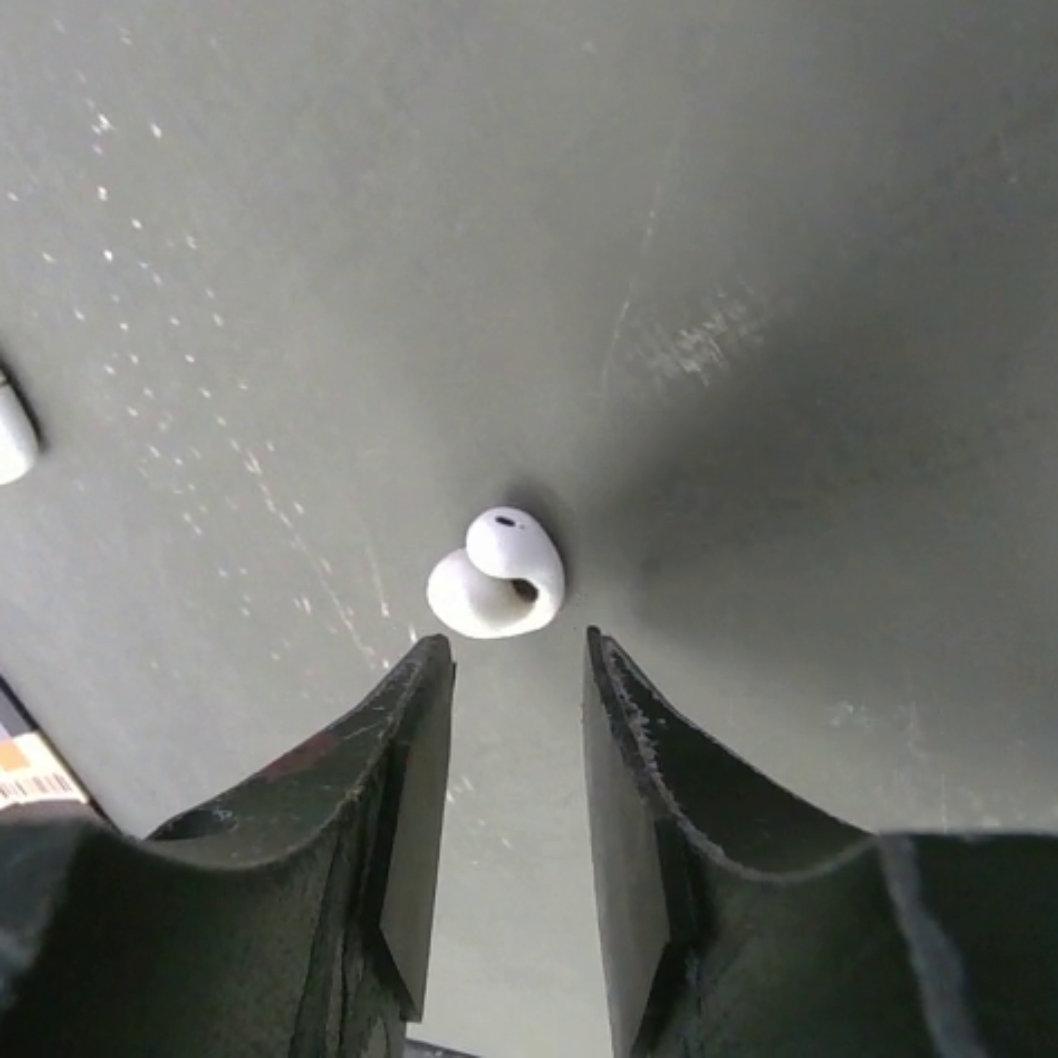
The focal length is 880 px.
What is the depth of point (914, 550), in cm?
11.4
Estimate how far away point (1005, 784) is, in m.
0.123
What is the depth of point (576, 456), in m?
0.142
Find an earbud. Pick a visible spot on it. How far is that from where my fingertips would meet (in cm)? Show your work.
Where the fingertips would meet: at (518, 648), depth ≈ 14.9 cm
Earbud: at (498, 588), depth ≈ 15.8 cm
Forward = object depth − fingertip depth = 15.8 − 14.9 = 0.9 cm
Right of the fingertips ≈ -0.4 cm
Down from the fingertips ≈ -1.0 cm
Total distance = √(forward² + right² + down²) = √(0.9² + (-0.4)² + (-1.0)²) = 1.4 cm
